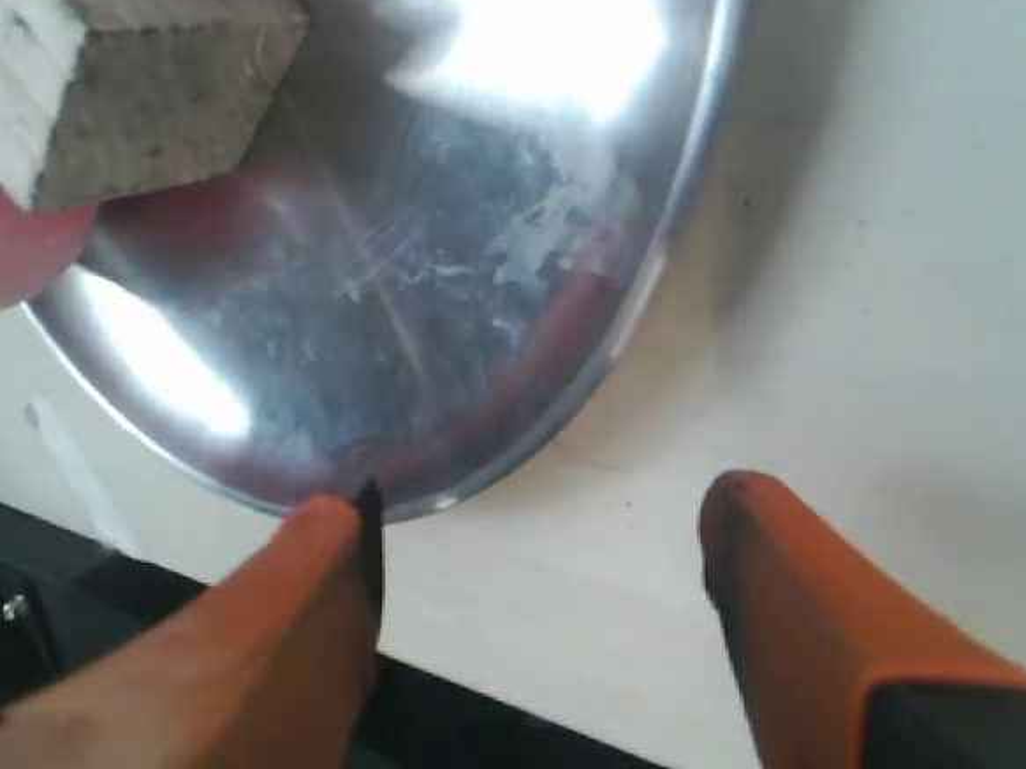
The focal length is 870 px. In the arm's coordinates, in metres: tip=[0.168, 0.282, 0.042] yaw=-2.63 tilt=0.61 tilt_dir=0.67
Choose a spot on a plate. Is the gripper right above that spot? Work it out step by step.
Plate: pixel (419, 275)
Spot straight below the gripper: (701, 403)
Gap right in the image ≈ -0.064 m
Gap up in the image ≈ 0.009 m
Image right, in the arm's axes = (cos(yaw), sin(yaw)) = (cos(-2.63), sin(-2.63)) = (-0.872, -0.490)
Image up, in the arm's axes = (-sin(yaw), cos(yaw)) = (0.490, -0.872)
Move = gap right · image right + gap up · image up = -0.064 · (-0.872, -0.490) + 0.009 · (0.490, -0.872) = (0.060, 0.024) m
Goal = tip + move = (0.168, 0.282) + (0.060, 0.024) = (0.228, 0.306) m
Distance to move = √(0.060² + 0.024²) = 0.065 m
Lined up (within 0.02 m)? 0.065 ≥ 0.02, so no
